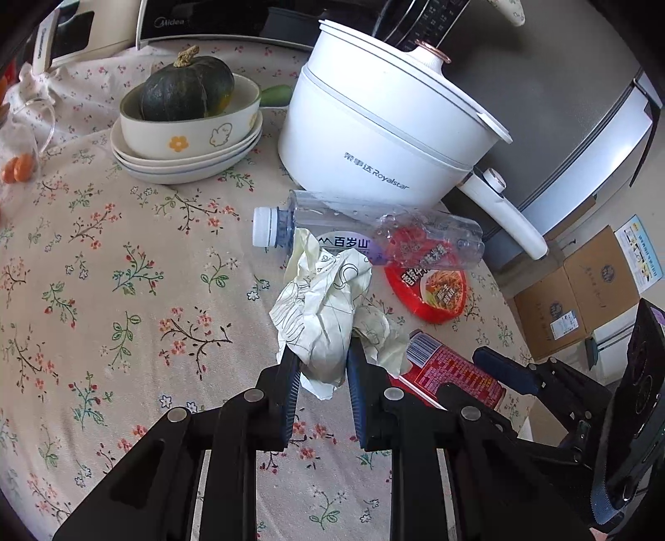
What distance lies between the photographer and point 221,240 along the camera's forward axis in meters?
0.20

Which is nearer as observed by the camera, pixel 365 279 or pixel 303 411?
pixel 365 279

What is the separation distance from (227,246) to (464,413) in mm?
200

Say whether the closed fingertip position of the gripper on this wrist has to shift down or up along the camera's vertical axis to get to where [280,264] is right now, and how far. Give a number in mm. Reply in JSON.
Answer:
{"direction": "up", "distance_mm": 48}

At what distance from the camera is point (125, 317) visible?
0.14m

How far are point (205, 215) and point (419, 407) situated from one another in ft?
0.71

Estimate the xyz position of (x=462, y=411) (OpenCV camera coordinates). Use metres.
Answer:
(0.044, 0.042, 0.066)

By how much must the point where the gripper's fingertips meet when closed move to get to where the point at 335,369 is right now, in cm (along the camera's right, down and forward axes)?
(0.5, 0.5, -2.0)

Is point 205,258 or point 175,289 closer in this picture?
point 175,289

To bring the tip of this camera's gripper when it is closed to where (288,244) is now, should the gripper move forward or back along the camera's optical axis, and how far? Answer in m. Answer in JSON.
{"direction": "forward", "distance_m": 0.052}

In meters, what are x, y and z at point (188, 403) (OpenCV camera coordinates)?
(-0.090, 0.081, 0.137)

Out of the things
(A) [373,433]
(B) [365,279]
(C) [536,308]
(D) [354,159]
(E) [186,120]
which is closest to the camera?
(A) [373,433]

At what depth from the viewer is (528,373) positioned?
127 millimetres

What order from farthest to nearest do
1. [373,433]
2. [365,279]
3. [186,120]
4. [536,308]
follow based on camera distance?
[536,308]
[186,120]
[365,279]
[373,433]

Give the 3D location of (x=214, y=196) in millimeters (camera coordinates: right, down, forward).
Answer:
(-108, -82, 222)

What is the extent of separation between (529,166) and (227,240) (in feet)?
1.72

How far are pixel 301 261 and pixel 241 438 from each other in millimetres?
98

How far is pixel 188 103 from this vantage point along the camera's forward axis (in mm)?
156

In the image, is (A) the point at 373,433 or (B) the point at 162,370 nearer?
(A) the point at 373,433

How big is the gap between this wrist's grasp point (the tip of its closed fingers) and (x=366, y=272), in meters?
0.04

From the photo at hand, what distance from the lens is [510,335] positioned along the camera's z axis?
304 mm

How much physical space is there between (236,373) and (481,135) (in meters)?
0.27

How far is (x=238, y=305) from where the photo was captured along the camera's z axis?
18.4cm

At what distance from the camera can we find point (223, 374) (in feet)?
0.51

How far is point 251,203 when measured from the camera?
9.20 inches

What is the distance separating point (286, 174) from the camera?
0.890 ft

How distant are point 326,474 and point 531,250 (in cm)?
40.4
